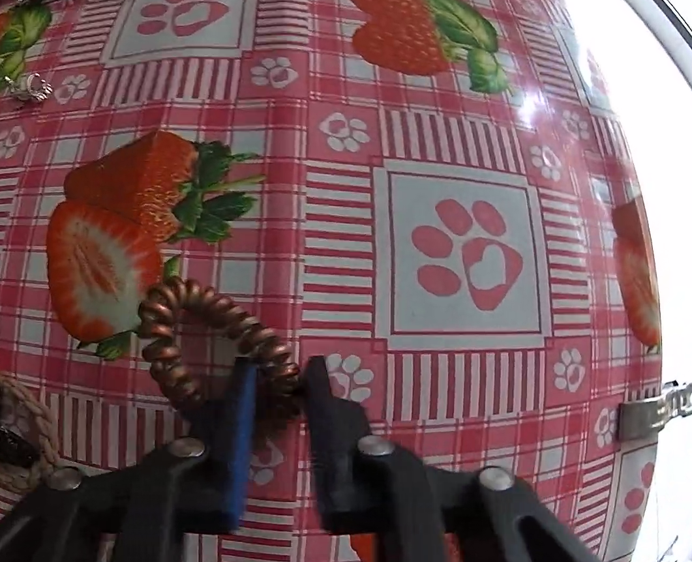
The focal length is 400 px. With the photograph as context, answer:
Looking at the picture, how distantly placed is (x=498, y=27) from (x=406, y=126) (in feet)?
0.352

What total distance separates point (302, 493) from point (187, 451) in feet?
0.210

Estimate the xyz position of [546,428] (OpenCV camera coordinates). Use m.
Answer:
(0.084, 0.059, 0.142)

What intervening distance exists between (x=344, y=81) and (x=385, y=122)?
0.026 meters

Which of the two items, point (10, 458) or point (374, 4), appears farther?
point (374, 4)

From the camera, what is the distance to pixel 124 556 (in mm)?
44

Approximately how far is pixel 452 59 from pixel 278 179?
4.33 inches

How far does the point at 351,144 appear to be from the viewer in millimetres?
151

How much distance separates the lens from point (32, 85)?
5.30 inches

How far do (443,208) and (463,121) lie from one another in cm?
4.6

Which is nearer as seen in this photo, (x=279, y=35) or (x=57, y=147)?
(x=57, y=147)

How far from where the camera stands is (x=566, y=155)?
0.563 feet

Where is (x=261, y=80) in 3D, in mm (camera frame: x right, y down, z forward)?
(-33, -84, 151)

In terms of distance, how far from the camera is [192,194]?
13.6 cm

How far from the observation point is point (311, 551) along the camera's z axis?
0.386 feet

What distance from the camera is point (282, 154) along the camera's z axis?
0.145 metres

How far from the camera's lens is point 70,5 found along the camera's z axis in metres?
0.148

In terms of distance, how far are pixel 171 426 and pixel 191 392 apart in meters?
0.018

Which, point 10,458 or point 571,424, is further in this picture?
point 571,424

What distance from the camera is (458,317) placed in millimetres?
144

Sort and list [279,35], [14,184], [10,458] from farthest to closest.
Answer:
[279,35]
[14,184]
[10,458]

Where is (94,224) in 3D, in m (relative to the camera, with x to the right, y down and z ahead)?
(-0.093, -0.021, 0.128)

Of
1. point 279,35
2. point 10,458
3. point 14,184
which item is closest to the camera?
point 10,458
